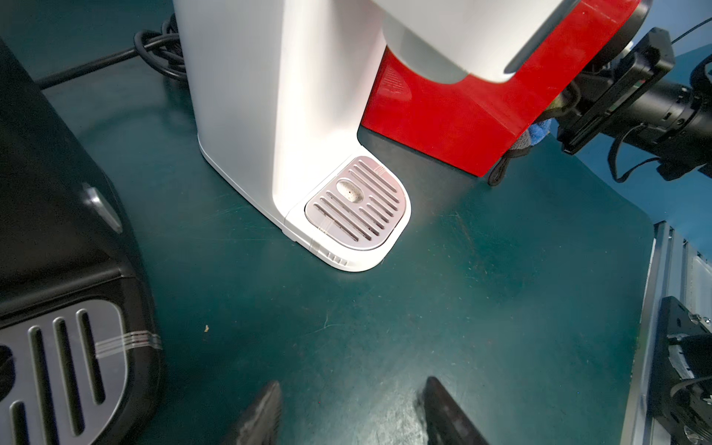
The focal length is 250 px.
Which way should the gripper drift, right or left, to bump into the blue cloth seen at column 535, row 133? right
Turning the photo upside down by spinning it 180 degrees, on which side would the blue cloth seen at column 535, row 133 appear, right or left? left
